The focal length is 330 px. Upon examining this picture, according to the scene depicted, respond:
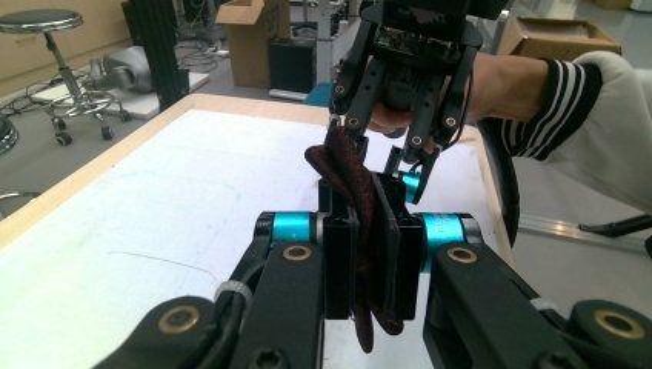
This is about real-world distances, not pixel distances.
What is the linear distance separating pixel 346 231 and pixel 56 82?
9.844 ft

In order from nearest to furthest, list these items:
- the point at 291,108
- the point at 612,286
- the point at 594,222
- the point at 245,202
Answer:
the point at 245,202 → the point at 291,108 → the point at 612,286 → the point at 594,222

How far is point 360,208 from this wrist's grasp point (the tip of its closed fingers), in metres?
0.022

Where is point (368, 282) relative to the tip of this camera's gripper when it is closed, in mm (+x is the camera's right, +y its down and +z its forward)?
(2, 19, -22)

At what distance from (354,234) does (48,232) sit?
41.9cm

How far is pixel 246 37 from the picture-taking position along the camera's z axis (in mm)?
2117

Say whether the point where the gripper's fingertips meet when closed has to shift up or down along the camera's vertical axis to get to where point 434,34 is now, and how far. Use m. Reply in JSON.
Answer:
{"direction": "up", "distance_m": 0.094}

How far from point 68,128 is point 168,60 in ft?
3.192

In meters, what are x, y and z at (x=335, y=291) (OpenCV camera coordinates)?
(0.003, 0.028, 0.086)

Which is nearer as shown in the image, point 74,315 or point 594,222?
point 74,315

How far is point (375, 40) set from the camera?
19.5 centimetres

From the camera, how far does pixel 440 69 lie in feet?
0.635

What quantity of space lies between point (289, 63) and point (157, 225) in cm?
190.4

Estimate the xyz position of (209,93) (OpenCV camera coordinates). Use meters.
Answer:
(-0.788, -0.621, 2.257)

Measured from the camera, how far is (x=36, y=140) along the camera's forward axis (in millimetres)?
1733

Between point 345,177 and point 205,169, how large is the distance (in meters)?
0.405

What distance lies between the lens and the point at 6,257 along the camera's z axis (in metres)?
0.335

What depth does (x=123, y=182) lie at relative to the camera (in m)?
0.436

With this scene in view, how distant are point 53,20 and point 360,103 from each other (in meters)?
1.862

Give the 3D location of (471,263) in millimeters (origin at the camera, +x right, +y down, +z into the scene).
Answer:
(30, 16, 68)

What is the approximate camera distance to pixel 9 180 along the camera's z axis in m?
1.472

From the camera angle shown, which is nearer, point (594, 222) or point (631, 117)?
point (631, 117)

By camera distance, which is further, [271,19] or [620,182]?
[271,19]

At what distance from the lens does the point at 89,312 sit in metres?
0.289

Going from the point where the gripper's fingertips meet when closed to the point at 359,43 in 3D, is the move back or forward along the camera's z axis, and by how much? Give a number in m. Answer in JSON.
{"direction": "forward", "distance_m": 0.083}

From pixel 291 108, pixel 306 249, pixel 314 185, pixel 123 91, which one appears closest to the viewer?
pixel 306 249

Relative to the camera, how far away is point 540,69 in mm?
261
